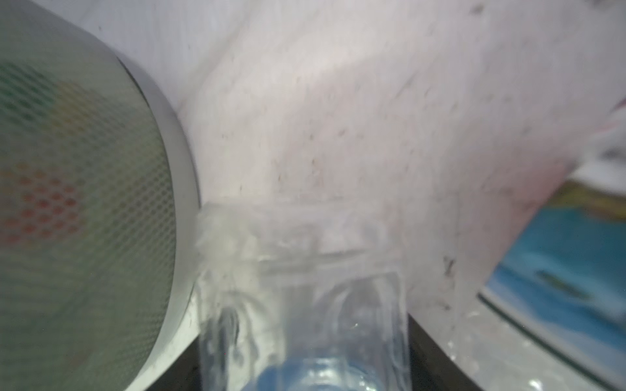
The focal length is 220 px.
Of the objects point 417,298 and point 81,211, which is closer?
point 81,211

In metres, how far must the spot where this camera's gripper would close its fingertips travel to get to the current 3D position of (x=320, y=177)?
0.057

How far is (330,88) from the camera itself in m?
0.100

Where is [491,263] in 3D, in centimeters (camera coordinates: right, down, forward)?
(7.3, 2.7, 8.7)

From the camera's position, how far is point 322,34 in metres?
0.100

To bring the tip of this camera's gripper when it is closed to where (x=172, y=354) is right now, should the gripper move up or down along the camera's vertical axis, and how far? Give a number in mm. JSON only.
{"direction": "down", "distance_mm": 36}

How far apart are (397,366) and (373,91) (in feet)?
0.323

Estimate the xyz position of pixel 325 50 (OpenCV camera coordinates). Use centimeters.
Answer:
(0.8, -6.0, 10.0)

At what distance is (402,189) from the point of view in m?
0.094

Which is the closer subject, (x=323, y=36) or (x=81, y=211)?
(x=81, y=211)

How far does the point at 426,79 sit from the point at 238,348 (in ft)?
0.389

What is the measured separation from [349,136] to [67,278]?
0.106 metres

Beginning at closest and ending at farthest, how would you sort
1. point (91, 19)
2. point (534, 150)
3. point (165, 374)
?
point (165, 374), point (534, 150), point (91, 19)

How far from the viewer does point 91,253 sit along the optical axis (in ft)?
0.230

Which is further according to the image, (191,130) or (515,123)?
(191,130)

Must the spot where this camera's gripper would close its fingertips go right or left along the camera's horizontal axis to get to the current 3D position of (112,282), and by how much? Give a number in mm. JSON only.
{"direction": "left", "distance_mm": 69}

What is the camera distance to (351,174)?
99 millimetres

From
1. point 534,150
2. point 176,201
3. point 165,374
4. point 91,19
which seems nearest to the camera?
point 165,374

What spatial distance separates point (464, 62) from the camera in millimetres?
87

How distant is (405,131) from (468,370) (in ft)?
0.315

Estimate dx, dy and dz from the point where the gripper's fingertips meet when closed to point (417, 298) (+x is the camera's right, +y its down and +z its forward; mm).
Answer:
(46, -7, -1)

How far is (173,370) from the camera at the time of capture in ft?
0.206

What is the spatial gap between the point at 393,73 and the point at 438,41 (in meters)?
0.020

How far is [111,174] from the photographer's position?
0.255 ft

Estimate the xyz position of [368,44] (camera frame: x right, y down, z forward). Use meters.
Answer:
(0.026, -0.059, 0.096)

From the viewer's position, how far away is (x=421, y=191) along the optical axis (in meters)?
0.092

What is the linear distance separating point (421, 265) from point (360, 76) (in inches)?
3.18
